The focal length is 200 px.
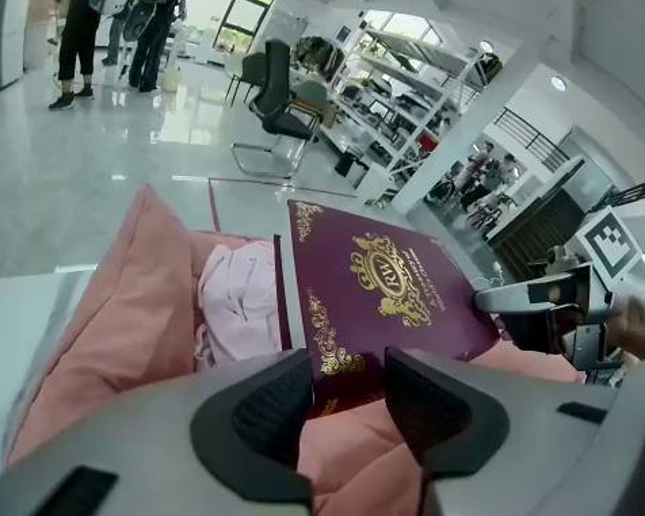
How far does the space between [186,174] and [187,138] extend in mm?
599

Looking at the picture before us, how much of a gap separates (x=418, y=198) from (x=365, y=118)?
1.326 m

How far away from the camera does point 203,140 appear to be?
1645 mm

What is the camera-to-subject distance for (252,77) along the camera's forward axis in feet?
6.839

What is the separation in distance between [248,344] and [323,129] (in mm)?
3352

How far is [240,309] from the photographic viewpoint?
1.412 ft

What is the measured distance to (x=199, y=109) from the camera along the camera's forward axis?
6.580ft

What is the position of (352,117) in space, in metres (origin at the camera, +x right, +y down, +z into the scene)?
(0.382, -1.939, 2.433)

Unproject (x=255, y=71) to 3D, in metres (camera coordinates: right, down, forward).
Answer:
(-0.934, -2.377, 2.017)

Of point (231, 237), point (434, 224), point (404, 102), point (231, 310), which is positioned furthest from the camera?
point (434, 224)

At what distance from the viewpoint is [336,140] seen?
2758 mm

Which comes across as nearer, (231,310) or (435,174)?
(231,310)

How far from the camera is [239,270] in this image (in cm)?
46.8

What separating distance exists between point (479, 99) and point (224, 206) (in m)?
2.848

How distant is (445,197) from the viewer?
2476 mm

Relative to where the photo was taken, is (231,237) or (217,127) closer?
(231,237)

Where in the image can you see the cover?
[385,293]

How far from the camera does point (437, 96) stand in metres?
1.714
